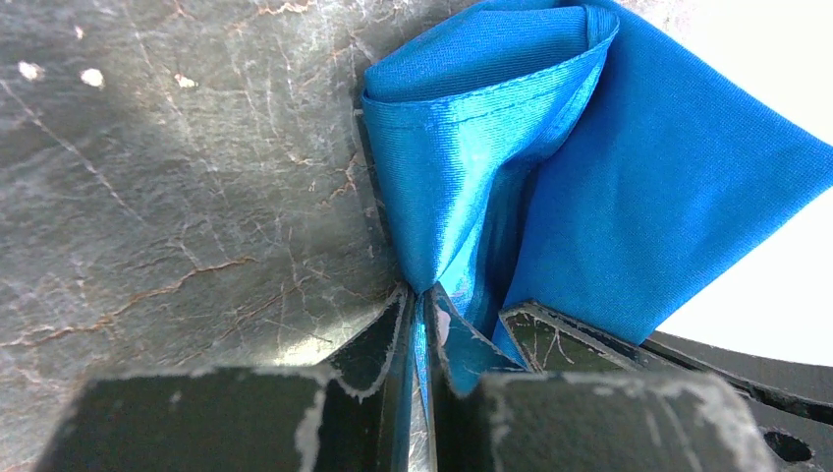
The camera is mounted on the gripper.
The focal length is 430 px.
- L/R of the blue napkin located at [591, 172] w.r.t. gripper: right
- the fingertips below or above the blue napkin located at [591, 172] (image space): below
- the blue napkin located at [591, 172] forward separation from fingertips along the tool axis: 0.019 m
